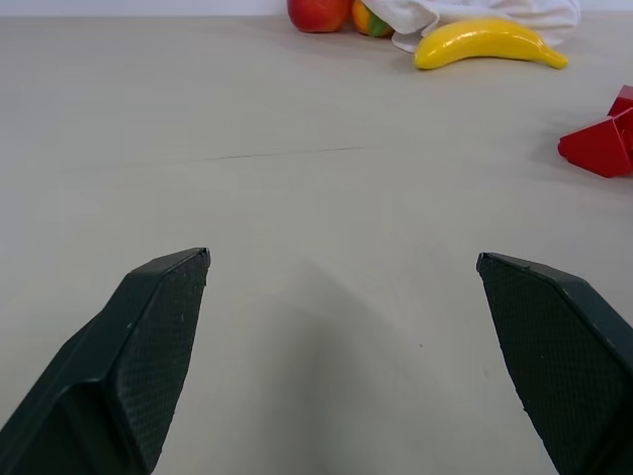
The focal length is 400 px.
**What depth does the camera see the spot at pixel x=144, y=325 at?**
65 millimetres.

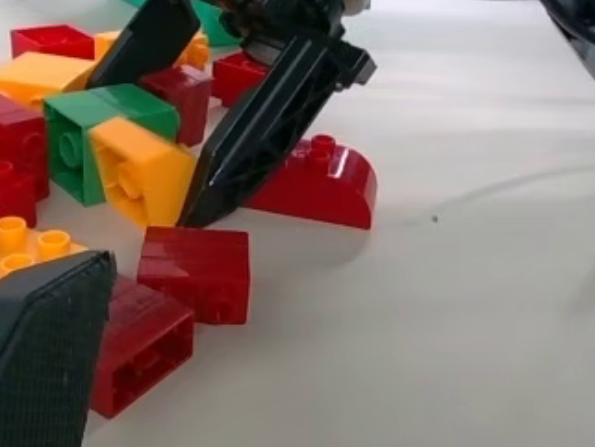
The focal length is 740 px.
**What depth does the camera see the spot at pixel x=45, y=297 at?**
80 millimetres.

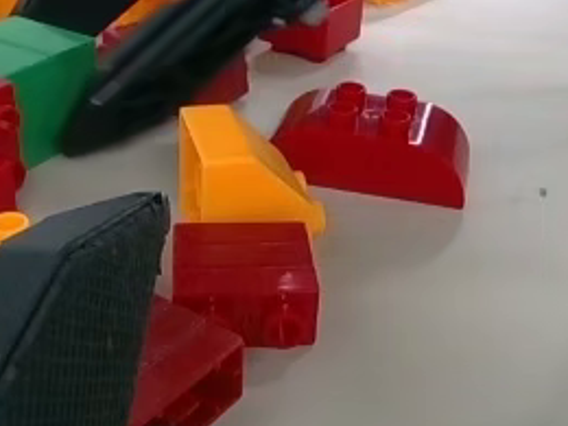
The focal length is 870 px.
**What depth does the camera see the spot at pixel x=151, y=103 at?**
265 millimetres.

